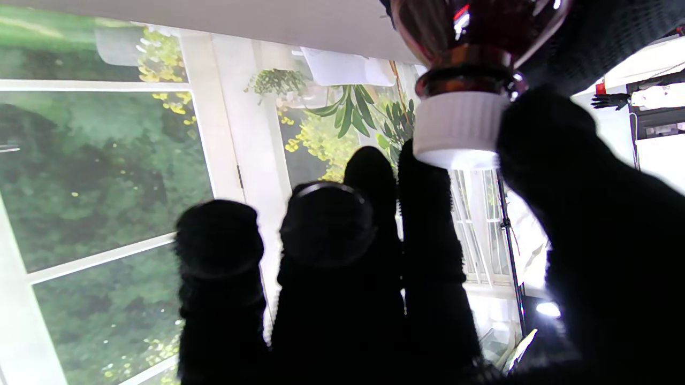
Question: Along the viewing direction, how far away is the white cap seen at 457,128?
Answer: I'd say 8.5 cm.

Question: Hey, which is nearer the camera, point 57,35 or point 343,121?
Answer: Closer: point 57,35

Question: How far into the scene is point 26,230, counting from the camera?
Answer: I'd estimate 31.1 cm.

